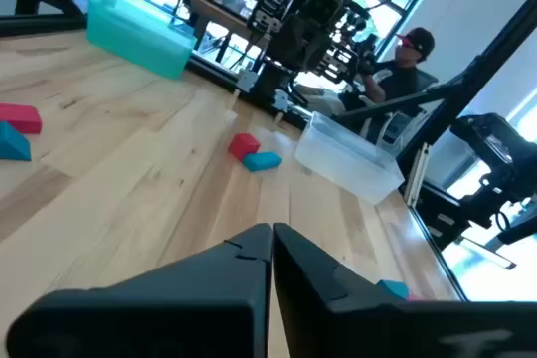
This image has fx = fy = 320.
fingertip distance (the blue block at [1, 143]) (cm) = 26.6
